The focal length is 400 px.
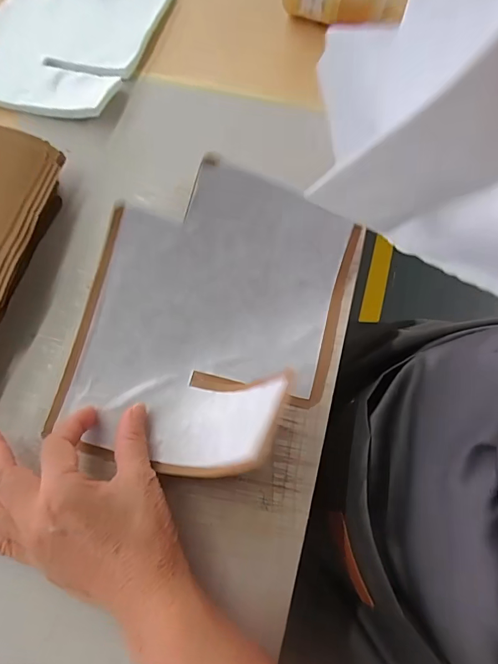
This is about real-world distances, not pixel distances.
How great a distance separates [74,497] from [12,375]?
0.441 feet

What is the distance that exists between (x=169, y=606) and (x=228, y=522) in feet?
0.23

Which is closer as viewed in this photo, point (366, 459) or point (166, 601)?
point (166, 601)

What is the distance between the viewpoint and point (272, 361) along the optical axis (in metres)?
0.32

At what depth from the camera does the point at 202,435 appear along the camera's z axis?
272 millimetres

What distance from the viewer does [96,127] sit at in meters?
0.41

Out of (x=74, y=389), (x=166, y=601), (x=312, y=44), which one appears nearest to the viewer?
(x=166, y=601)

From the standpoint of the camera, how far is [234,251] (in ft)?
1.09

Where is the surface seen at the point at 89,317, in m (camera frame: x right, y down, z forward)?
(-0.123, -0.009, 0.311)

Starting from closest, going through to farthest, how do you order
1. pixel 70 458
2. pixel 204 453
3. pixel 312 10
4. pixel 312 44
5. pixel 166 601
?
1. pixel 166 601
2. pixel 70 458
3. pixel 204 453
4. pixel 312 10
5. pixel 312 44

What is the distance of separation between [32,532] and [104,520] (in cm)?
4.2

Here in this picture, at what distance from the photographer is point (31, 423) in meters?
0.29

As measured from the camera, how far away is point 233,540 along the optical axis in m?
0.26

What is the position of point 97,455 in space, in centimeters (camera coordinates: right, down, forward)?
(-10.8, 8.9, 27.9)

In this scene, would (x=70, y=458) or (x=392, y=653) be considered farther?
(x=392, y=653)

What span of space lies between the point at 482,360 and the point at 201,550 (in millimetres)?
234

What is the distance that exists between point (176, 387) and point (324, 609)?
0.718 ft

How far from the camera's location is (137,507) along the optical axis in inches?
8.87

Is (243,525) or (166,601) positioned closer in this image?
(166,601)

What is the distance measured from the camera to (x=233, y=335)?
32.0 cm

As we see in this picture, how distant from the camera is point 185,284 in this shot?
1.062 feet

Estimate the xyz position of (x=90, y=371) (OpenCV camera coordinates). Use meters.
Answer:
(-0.120, 0.031, 0.302)

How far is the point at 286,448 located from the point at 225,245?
167 millimetres
